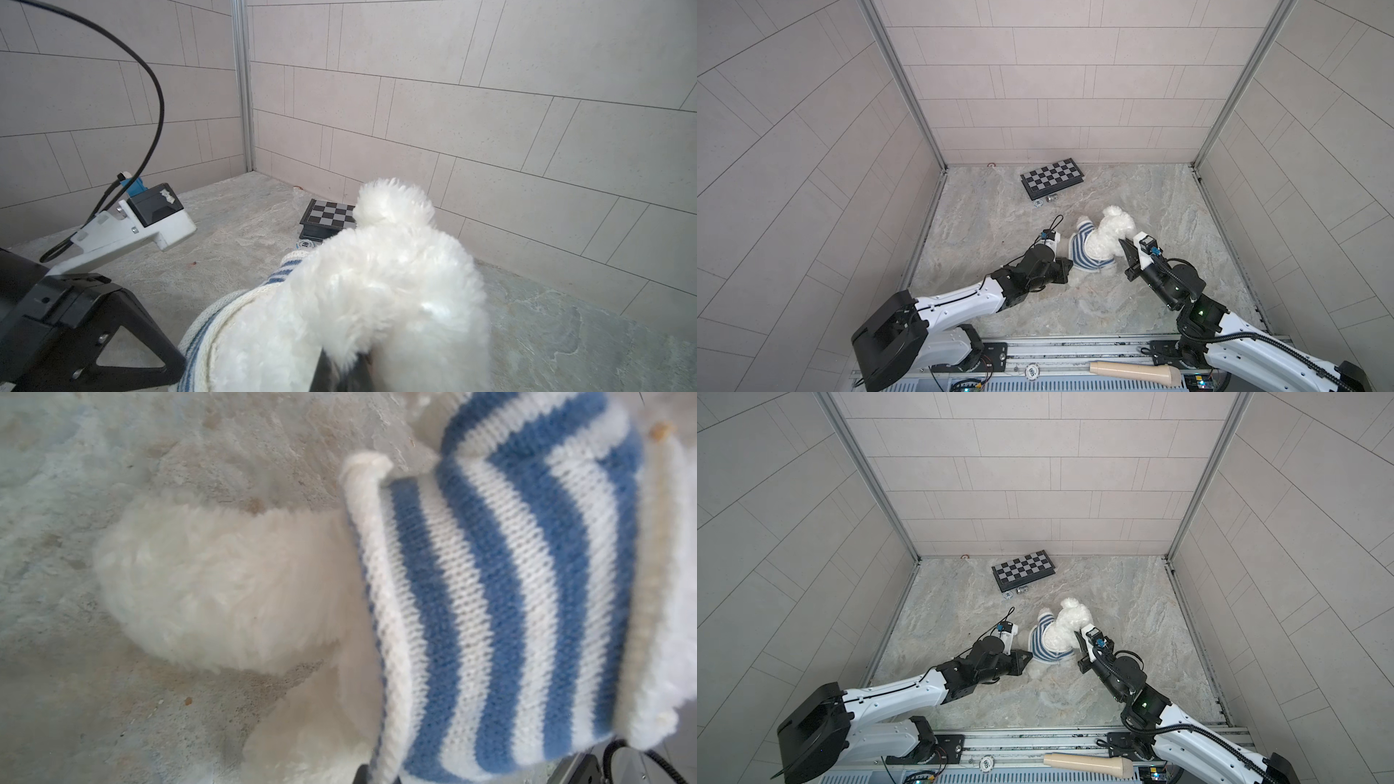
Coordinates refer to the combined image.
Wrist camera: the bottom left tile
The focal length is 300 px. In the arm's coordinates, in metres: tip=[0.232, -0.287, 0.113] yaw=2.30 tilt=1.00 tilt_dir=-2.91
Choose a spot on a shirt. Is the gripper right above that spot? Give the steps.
Shirt: at (493, 601)
Spot straight below the gripper: (262, 759)
Offset right in the picture ≈ -0.004 m
Offset up in the picture ≈ 0.039 m
Picture right, in the arm's axes = (cos(yaw), sin(yaw)) = (cos(2.30), sin(2.30)) = (-0.666, 0.746)
Picture up, in the arm's axes = (-sin(yaw), cos(yaw)) = (-0.746, -0.666)
Move = offset right × picture right + offset up × picture up = -0.004 × (-0.666, 0.746) + 0.039 × (-0.746, -0.666) = (-0.026, -0.029) m
New position = tip + move = (0.232, -0.287) + (-0.026, -0.029) = (0.206, -0.316) m
Length of the move = √((-0.026)² + (-0.029)²) = 0.039 m
Lined up (within 0.02 m)? 0.039 ≥ 0.02, so no
